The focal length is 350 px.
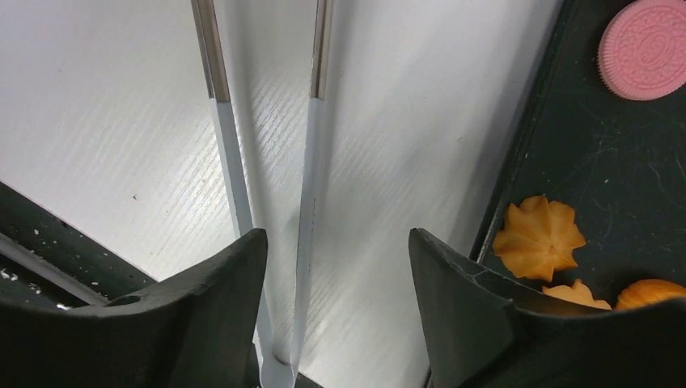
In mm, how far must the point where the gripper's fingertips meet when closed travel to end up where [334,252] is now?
35

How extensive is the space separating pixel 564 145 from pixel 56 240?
268mm

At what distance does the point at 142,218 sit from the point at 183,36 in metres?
0.094

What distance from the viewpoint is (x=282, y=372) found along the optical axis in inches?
7.66

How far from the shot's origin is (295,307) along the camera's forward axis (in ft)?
0.616

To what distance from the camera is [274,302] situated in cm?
18.8

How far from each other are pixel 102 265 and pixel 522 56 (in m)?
0.241

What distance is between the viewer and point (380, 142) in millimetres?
172

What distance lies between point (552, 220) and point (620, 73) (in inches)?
2.85

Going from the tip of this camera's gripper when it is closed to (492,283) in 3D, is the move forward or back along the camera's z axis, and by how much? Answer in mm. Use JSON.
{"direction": "back", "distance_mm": 62}

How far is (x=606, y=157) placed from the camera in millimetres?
171

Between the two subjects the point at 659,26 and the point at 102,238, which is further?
the point at 102,238

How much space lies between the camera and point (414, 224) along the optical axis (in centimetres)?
17.9

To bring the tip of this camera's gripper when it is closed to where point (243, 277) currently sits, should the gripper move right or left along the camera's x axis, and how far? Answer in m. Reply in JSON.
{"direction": "left", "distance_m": 0.030}

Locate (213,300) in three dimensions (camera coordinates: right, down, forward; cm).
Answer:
(-3.2, 2.6, 8.7)

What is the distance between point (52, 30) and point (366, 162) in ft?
0.536

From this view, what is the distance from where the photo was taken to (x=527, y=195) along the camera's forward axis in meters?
0.174

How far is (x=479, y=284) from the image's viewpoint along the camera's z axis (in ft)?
0.280

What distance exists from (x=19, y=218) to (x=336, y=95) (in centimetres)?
18.2

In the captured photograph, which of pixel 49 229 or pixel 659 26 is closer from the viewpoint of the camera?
pixel 659 26

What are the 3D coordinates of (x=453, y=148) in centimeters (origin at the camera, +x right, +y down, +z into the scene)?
(5.5, -2.3, 17.2)

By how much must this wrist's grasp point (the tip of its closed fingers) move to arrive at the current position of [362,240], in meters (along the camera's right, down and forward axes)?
(0.013, 0.007, 0.031)

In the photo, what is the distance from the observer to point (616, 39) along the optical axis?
6.11 inches

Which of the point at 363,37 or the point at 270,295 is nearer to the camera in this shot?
the point at 363,37

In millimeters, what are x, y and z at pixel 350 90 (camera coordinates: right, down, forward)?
(5, -51, 169)
